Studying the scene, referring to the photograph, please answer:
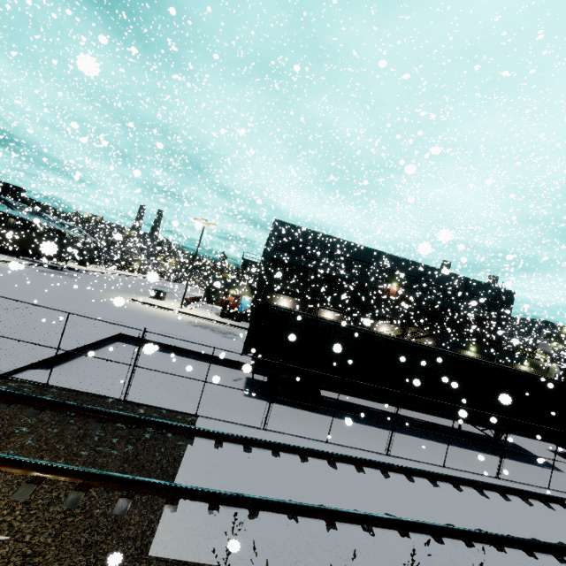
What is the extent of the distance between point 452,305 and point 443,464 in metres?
41.8

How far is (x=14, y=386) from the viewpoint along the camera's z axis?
7.31m

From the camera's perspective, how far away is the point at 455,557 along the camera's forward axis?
539cm

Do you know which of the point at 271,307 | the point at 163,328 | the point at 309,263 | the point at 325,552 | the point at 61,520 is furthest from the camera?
the point at 309,263

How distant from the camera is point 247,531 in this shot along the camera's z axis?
4.73 m

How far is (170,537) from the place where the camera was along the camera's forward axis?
4.30 m

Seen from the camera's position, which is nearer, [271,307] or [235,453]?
[235,453]

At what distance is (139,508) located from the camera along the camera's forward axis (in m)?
4.63

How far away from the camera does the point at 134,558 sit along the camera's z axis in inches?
155

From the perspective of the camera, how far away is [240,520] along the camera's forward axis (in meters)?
4.91

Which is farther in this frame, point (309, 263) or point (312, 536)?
point (309, 263)

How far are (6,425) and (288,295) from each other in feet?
116

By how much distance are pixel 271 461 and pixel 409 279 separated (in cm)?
4281

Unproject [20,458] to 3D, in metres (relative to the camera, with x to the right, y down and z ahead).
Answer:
(-4.36, 2.92, 4.71)

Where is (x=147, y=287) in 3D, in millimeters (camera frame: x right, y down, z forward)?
(-22950, 822, 47844)

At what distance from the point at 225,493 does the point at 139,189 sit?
1103cm

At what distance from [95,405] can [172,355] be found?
9.43 ft

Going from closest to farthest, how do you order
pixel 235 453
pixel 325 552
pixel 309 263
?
pixel 325 552, pixel 235 453, pixel 309 263

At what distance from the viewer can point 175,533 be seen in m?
4.38

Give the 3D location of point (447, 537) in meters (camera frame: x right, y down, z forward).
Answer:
(3.37, 5.23, 5.82)

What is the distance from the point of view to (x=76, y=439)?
230 inches

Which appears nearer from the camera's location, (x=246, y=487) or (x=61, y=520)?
(x=61, y=520)

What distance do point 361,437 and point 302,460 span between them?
467 cm
